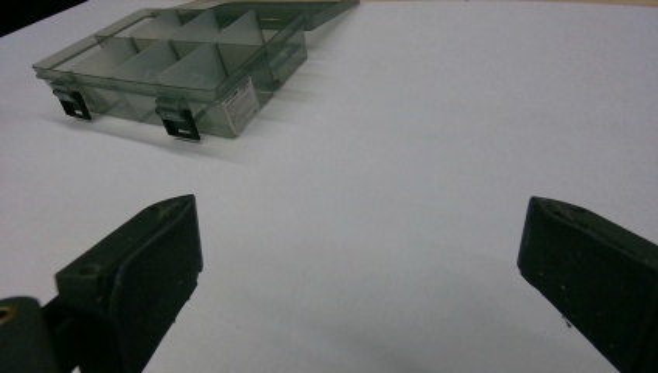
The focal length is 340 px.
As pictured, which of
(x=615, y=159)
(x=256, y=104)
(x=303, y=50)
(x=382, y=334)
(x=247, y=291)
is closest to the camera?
(x=382, y=334)

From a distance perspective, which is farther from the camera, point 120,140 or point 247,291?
point 120,140

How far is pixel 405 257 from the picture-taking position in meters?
0.160

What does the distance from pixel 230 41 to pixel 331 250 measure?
8.26 inches

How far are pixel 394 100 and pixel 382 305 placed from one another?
15.9 cm

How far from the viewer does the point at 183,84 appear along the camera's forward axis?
0.248 metres

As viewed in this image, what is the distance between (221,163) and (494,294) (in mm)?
175

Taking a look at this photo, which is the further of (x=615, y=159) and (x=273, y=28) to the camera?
(x=273, y=28)

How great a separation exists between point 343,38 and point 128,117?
211 millimetres

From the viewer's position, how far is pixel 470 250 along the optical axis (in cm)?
15.8

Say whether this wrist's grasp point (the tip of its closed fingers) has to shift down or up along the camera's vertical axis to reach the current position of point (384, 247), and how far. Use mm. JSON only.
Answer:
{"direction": "down", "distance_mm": 24}

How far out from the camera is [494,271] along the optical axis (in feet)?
0.493

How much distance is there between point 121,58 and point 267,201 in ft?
0.709

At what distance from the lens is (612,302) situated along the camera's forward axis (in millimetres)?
65

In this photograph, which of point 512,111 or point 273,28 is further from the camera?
point 273,28

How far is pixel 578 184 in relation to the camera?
178 mm

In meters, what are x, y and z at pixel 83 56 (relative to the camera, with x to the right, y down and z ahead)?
(-0.228, -0.120, 0.310)

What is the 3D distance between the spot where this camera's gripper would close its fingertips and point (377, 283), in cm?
5.7

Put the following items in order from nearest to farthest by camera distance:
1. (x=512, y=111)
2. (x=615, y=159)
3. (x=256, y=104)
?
(x=615, y=159) → (x=512, y=111) → (x=256, y=104)

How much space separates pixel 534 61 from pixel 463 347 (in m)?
0.239

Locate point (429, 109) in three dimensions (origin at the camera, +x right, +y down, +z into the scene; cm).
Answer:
(7.1, -5.4, 23.9)

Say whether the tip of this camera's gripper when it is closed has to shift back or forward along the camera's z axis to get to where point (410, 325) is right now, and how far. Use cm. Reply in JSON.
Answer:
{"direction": "forward", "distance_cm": 2.6}

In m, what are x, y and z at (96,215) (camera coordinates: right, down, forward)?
(-0.142, 0.018, 0.205)

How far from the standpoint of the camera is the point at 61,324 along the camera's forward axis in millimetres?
54

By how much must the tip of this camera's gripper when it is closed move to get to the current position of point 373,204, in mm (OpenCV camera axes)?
(16, 4, 73)

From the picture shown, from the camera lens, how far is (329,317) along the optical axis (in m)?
0.145

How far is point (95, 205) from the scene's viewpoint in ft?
0.694
